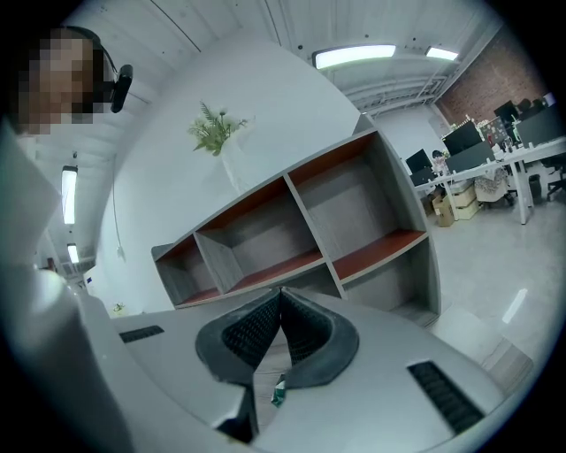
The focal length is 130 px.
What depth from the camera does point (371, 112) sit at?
100.16 inches

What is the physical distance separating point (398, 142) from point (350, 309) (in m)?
4.408

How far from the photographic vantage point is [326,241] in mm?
409

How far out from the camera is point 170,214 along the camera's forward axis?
56.1 centimetres

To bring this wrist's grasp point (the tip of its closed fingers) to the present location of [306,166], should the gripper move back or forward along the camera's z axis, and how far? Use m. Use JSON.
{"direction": "forward", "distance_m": 0.202}

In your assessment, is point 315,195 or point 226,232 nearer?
point 315,195

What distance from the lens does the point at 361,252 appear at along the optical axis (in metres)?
0.358

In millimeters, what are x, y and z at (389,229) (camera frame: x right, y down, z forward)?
(338, 20, 363)

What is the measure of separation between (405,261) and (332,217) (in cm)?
30.3

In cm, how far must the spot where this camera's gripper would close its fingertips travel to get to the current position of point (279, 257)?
34.3

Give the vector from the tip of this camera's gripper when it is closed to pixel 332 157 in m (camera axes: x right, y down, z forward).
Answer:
(0.132, -0.223, 0.210)

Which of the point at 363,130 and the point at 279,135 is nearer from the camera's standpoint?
the point at 363,130

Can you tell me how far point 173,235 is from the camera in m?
0.558

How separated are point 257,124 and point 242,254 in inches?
19.71

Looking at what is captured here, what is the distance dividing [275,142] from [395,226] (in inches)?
19.51

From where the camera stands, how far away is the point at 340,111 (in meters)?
0.378

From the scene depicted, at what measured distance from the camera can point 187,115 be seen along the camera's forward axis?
53.1cm

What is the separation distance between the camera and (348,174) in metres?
0.387

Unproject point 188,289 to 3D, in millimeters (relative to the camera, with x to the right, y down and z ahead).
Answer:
(-437, 305, 501)

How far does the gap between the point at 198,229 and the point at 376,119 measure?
4474mm

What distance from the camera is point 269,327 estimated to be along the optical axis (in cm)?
8.6

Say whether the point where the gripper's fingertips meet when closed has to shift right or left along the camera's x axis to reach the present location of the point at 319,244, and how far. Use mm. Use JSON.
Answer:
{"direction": "right", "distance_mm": 85}

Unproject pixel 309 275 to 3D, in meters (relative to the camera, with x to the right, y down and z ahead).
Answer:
(0.084, 0.174, 0.423)

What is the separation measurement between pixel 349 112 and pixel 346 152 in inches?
8.90

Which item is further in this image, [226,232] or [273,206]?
[226,232]
